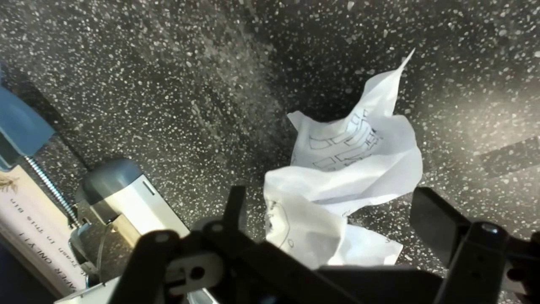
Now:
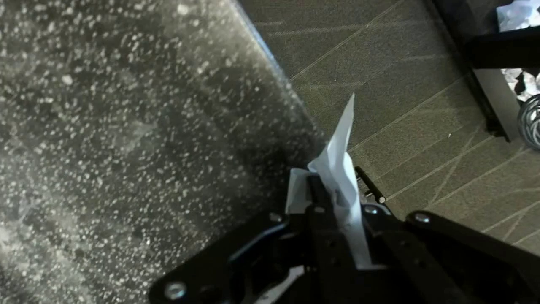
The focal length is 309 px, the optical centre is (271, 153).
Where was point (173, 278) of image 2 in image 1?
on the gripper
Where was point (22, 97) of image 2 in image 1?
out of view
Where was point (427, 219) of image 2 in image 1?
on the gripper
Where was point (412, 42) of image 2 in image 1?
out of view
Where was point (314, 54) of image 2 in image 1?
out of view
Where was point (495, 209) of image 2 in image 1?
out of view
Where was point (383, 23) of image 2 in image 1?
out of view
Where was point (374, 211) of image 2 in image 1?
on the gripper
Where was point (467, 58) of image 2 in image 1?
out of view
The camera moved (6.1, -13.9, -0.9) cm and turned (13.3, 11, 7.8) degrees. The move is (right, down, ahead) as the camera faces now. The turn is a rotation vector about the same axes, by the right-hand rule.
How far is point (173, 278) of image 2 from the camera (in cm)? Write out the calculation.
In image 1: it moves with the camera, so can't triangulate
Depth ≈ 8.8 cm
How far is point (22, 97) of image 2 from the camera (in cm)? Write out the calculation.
In image 1: out of view, so can't triangulate
Depth ≈ 17.2 cm
